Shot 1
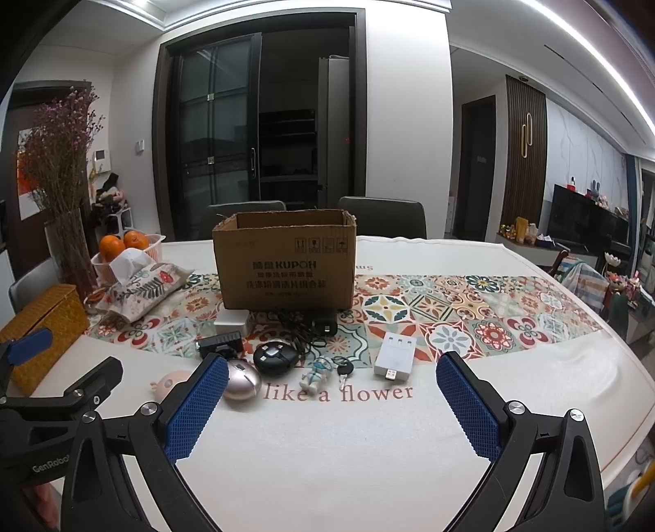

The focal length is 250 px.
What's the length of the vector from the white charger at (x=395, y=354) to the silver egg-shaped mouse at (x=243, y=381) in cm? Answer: 19.5 centimeters
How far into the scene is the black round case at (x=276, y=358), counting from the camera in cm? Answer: 29.9 centimeters
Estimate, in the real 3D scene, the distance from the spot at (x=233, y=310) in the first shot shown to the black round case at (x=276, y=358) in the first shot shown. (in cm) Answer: 14.8 centimeters
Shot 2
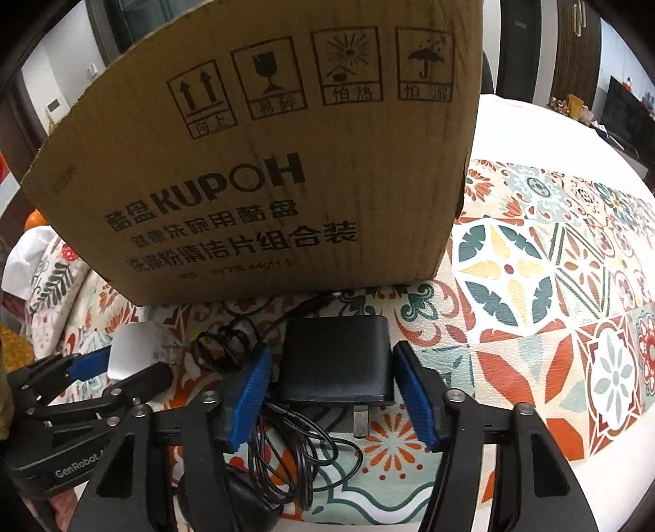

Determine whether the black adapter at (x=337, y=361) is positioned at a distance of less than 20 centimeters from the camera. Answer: Yes
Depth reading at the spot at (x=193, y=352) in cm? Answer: 14.6 centimeters
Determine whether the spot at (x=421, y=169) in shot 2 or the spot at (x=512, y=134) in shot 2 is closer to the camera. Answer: The spot at (x=421, y=169) in shot 2
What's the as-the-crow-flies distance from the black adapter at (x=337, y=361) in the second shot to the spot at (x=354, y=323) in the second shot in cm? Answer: 2.0 centimeters
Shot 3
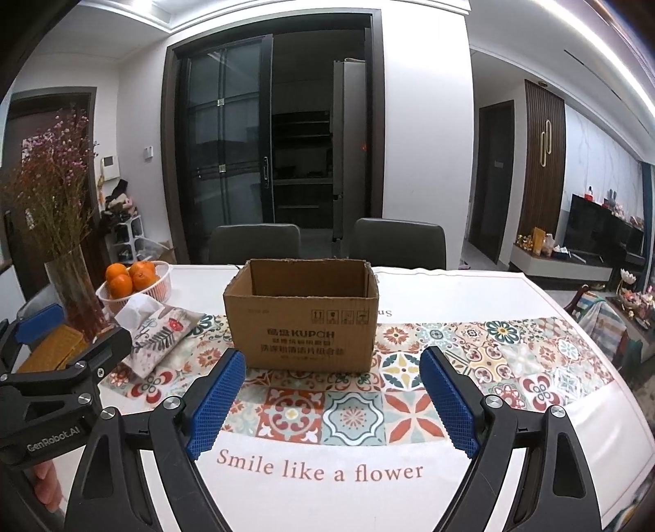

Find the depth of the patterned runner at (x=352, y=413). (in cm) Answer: 33.9 centimeters
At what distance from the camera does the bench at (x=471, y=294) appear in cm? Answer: 63.9 centimeters
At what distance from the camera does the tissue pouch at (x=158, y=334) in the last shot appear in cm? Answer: 40.8 centimeters
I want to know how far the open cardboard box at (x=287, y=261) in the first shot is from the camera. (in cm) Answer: 39.3 centimeters
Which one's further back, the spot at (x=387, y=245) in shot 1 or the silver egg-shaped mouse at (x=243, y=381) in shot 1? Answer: The spot at (x=387, y=245) in shot 1
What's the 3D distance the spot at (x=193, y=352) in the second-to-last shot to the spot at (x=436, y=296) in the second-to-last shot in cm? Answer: 16.1 centimeters
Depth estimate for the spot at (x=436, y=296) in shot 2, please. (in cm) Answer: 14.3 centimeters
